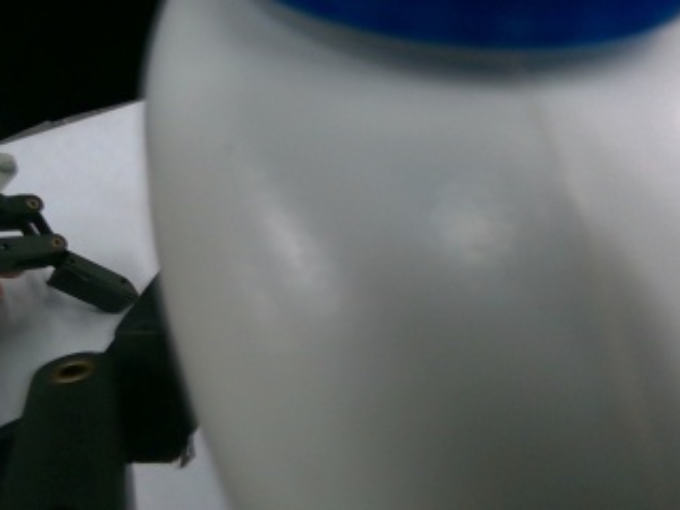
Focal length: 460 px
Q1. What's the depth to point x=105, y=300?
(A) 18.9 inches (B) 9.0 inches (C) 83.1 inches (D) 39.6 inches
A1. B

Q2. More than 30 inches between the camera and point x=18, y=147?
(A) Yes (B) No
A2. B

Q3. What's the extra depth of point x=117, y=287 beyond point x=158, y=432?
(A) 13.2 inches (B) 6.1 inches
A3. B

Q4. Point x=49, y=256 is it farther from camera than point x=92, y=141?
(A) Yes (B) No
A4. B

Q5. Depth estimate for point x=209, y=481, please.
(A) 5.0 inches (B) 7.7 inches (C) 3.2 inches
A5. B

